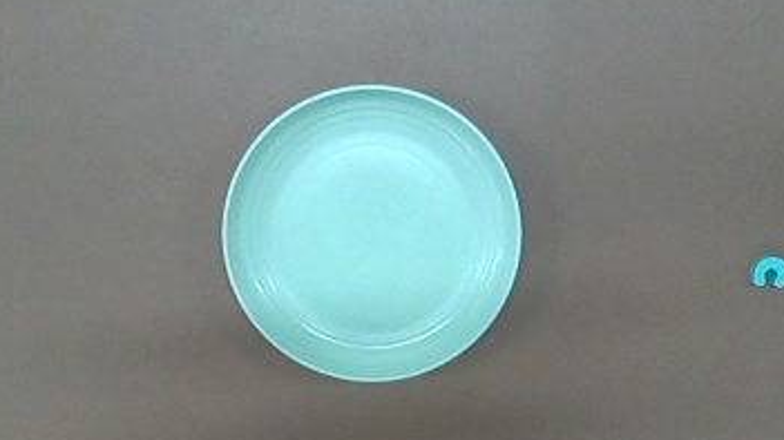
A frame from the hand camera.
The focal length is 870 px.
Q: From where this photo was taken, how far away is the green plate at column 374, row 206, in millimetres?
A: 582
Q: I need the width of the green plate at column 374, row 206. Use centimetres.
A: 19.4
